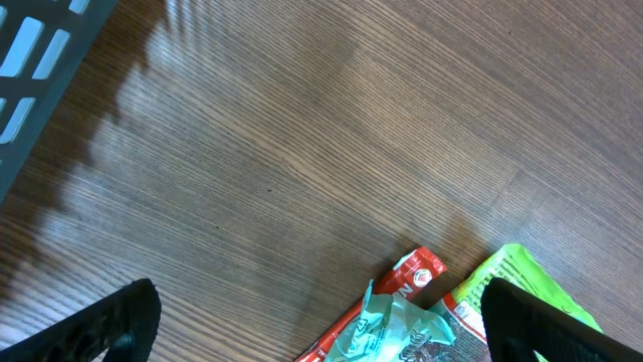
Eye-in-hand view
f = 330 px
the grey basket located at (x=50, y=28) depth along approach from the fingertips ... 0.086 metres
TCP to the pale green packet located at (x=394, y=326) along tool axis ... 0.081 metres
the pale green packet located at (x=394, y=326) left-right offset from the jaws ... right 0.048 metres
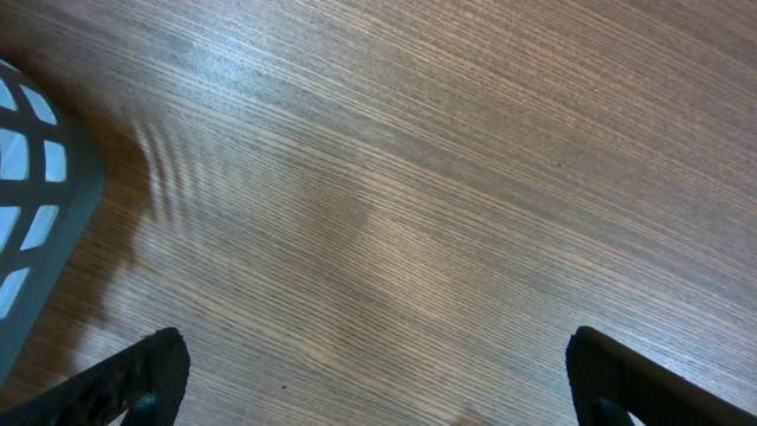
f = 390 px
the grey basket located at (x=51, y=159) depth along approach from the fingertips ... 0.086 metres
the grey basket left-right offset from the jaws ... left 0.140 metres
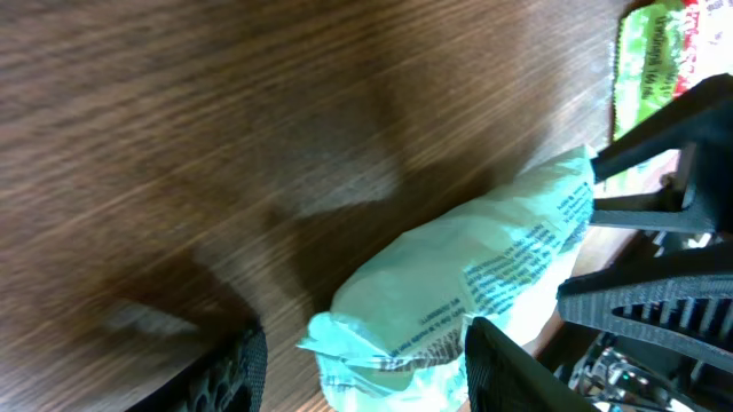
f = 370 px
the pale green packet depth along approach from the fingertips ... 0.115 metres
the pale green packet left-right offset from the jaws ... right 0.130 metres
